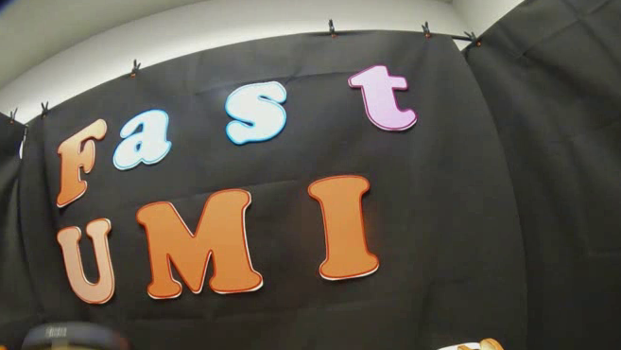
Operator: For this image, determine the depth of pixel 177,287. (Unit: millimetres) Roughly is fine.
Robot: About 713 mm.
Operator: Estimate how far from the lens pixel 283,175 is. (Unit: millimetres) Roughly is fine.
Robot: About 806 mm.
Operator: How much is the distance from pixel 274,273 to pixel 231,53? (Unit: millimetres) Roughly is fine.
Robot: About 845 mm.
